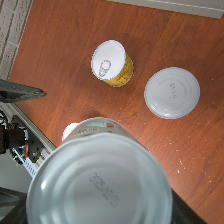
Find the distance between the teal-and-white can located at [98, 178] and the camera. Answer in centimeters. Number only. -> 6
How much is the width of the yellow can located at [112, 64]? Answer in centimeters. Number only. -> 9
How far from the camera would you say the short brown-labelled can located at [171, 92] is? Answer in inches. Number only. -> 8
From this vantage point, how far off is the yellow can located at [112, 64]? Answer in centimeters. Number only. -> 25
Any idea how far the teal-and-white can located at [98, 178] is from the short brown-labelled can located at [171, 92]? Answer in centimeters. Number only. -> 18
